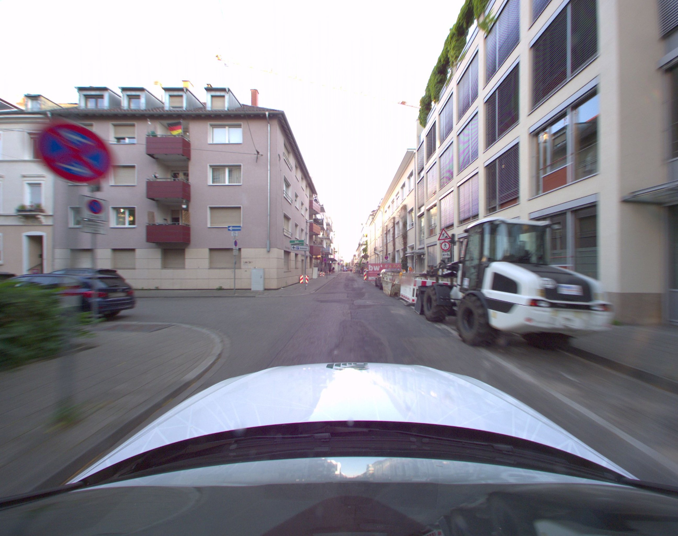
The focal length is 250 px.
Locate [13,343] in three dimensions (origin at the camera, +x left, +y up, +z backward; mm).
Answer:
(4818, -1107, -3700)

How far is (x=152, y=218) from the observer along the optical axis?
16744mm

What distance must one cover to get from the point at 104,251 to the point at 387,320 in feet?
65.4

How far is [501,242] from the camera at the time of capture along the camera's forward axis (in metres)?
4.87

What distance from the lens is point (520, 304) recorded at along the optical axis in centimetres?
401

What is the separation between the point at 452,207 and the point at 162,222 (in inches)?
773

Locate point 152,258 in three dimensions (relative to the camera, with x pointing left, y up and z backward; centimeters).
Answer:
(1273, 53, -1685)

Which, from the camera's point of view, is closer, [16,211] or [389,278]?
[389,278]

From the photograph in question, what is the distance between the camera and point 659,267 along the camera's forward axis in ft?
21.2

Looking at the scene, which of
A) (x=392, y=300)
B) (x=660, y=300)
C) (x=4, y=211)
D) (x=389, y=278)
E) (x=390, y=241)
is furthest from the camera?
(x=390, y=241)

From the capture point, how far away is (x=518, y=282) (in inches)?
162

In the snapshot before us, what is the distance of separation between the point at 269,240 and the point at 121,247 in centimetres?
989

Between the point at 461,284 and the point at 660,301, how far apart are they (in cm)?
529

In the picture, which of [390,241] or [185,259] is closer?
[185,259]

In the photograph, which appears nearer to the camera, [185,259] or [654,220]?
[654,220]

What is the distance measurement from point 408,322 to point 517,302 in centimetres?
319

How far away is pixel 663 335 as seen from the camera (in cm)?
533

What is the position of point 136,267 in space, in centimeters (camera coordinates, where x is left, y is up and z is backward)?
(1374, -8, -1685)

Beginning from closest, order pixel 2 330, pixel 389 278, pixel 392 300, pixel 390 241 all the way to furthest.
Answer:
pixel 2 330
pixel 392 300
pixel 389 278
pixel 390 241

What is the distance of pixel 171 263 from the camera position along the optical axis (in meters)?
17.2

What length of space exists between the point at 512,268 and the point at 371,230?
6812 centimetres

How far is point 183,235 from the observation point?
16270 mm

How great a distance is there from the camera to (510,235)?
4849mm
